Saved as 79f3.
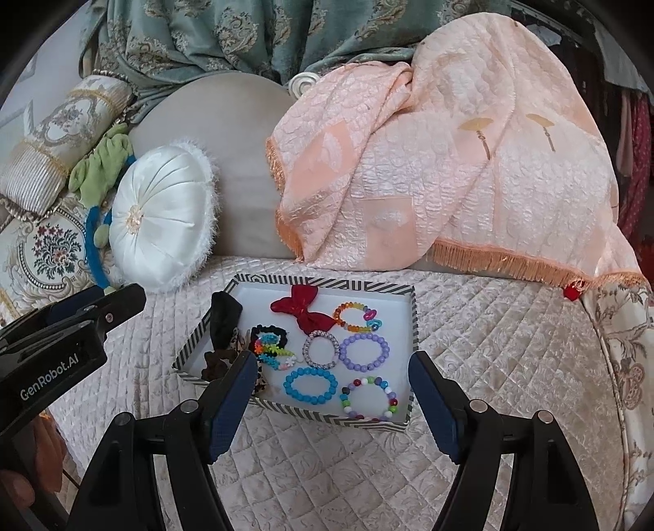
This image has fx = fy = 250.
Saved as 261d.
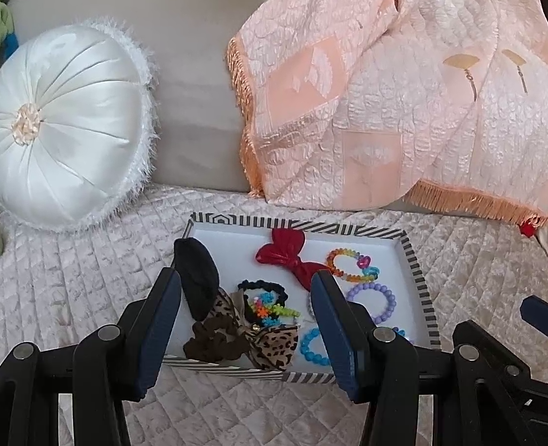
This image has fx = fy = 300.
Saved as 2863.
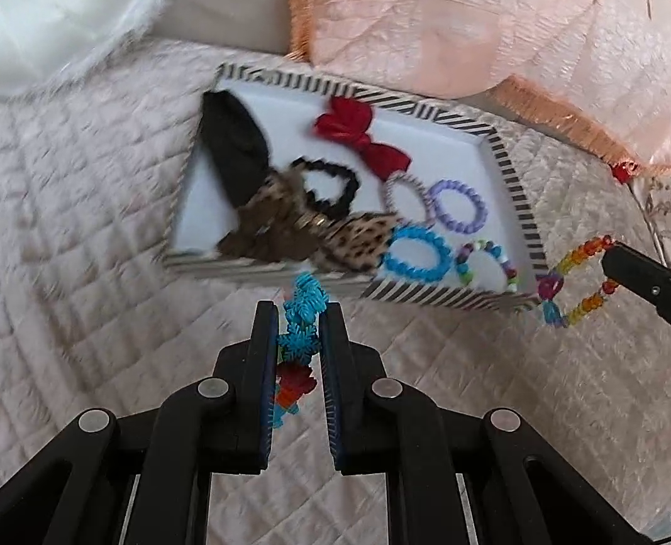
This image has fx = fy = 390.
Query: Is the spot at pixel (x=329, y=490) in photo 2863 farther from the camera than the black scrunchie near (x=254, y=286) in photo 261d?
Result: Nope
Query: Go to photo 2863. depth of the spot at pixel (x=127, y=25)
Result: Approximately 11.6 in
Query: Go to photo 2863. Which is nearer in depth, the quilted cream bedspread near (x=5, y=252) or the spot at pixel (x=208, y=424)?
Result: The spot at pixel (x=208, y=424)
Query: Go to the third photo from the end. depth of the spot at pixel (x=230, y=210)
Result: Approximately 21.9 in
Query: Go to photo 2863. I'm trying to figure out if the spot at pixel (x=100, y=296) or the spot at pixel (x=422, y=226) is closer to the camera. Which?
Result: The spot at pixel (x=100, y=296)
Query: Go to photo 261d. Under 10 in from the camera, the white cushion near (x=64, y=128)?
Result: Nope
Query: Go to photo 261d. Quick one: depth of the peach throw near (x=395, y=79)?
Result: Approximately 17.1 in
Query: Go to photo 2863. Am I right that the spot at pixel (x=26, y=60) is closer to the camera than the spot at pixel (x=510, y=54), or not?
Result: Yep
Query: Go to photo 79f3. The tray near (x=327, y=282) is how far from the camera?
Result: Approximately 16.9 in
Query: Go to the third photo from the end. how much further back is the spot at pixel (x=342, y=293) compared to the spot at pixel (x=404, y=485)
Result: Approximately 9.2 in
